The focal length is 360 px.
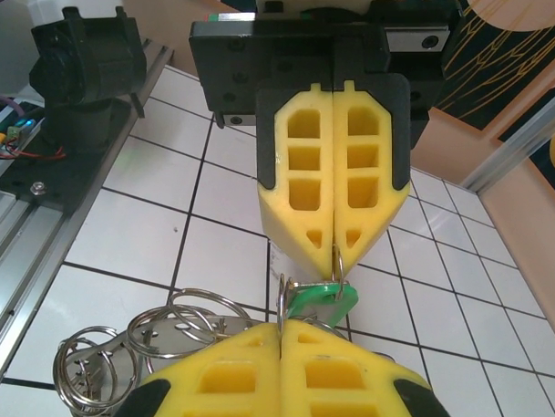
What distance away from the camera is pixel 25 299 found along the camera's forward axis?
0.28 metres

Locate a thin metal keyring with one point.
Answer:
(282, 303)

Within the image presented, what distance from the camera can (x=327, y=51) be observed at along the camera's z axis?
0.420ft

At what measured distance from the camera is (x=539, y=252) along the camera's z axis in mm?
686

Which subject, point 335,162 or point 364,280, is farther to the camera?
point 364,280

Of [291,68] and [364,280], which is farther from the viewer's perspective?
[364,280]

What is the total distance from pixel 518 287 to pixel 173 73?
0.69m

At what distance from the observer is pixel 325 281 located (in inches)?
4.48

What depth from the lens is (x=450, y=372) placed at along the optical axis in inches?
16.76

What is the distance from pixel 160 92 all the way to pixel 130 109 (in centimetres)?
7.5

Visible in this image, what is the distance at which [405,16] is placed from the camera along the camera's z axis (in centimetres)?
13.2

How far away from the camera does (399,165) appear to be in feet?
0.39

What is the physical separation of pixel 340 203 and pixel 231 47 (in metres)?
0.07

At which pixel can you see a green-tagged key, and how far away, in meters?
(326,299), 0.107 meters

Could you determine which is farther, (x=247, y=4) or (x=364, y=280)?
(x=247, y=4)

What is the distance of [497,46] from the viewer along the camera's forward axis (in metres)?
0.64

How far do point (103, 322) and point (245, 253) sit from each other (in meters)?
0.16

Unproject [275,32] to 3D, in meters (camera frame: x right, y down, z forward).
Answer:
(-0.001, -0.062, 0.126)

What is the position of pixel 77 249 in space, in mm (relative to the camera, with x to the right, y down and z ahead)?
(-184, 38, 328)
